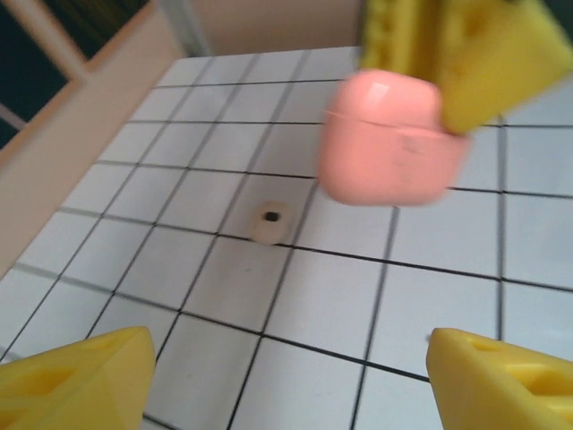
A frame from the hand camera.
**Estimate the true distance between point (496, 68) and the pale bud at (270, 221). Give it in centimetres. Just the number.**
30

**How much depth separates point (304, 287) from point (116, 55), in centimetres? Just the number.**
26

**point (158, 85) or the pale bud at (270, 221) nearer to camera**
pale bud at (270, 221)

